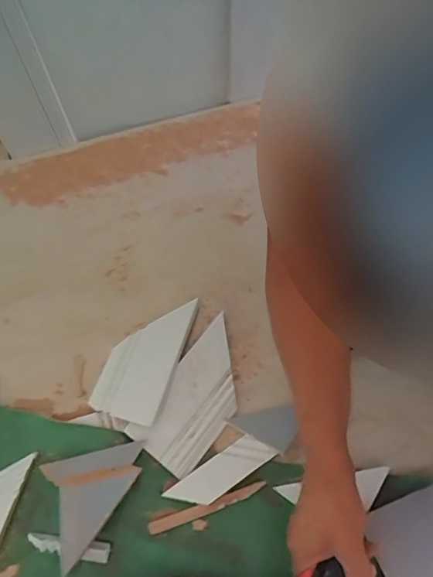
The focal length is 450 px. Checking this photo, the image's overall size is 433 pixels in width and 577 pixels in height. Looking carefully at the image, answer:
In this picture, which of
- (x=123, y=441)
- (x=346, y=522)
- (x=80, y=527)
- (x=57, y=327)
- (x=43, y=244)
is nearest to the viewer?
(x=346, y=522)

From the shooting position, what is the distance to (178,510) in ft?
1.741

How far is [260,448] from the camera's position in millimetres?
549

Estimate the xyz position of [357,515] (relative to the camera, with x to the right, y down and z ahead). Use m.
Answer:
(0.132, 0.213, 0.420)

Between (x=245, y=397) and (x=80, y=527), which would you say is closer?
(x=80, y=527)

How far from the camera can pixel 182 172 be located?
30.06 inches

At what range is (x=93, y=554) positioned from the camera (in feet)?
1.673

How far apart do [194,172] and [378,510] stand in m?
0.559

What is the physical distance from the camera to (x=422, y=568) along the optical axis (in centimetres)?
47.3

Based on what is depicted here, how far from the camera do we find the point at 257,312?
64.8 cm

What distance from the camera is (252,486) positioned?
1.766 feet

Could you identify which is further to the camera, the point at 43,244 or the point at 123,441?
the point at 43,244

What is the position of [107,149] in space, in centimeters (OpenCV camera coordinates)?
(-19.3, -24.4, 79.0)

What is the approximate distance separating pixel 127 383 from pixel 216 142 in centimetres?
45.2

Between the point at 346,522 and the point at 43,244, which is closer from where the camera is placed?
the point at 346,522

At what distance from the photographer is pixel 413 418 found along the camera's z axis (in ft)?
1.868

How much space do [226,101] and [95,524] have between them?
71.4 centimetres

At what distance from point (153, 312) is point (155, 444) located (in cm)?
18.3

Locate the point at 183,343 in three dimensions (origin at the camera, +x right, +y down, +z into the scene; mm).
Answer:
(-45, 74, 609)

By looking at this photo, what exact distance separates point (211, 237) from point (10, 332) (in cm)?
32.6

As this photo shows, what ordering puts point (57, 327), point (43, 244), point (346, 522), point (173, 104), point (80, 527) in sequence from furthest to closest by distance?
point (173, 104)
point (43, 244)
point (57, 327)
point (80, 527)
point (346, 522)

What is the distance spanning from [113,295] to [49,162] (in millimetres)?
279

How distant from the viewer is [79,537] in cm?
49.2
